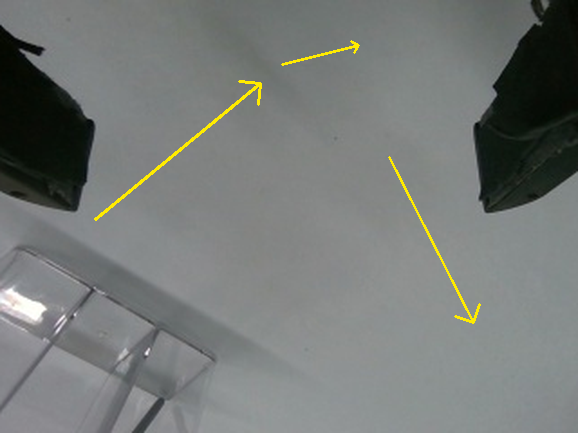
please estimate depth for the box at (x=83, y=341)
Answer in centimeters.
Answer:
24.7
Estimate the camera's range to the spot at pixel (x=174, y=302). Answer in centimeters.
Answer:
23.1
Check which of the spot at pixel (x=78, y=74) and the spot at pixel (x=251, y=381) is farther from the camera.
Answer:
spot at pixel (x=251, y=381)
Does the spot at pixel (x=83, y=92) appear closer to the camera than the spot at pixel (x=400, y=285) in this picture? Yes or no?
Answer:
yes
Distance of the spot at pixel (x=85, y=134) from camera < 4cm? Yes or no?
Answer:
no
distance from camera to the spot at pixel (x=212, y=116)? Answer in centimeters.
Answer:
17.7
